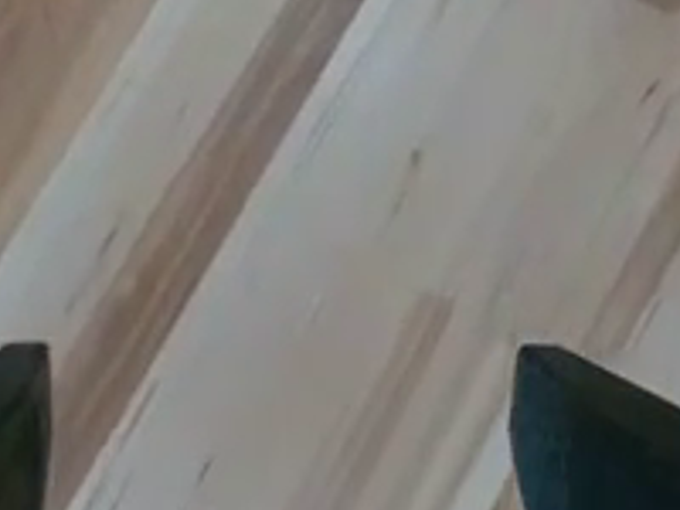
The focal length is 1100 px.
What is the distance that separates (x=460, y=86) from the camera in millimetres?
279

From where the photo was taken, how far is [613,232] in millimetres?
283

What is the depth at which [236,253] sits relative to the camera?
26.8 cm

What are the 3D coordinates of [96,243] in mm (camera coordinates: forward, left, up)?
(262, 59, 3)

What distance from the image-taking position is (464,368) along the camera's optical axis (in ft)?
0.902

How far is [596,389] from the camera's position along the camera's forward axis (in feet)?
0.323

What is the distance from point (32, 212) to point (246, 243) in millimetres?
53

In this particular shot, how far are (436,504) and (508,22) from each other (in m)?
0.120

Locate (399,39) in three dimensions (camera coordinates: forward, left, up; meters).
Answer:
(0.277, -0.014, 0.054)

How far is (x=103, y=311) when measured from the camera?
0.262m

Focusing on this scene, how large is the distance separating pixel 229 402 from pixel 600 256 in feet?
0.322

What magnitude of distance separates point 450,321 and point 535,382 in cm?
16.9

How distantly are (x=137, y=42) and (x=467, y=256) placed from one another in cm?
9.7

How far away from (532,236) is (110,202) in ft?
0.341

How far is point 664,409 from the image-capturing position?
0.096 metres

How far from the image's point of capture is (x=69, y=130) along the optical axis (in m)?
0.263

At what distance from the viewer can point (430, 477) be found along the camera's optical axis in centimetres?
27.2

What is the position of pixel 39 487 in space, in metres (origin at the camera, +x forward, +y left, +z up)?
(0.097, 0.027, -0.021)
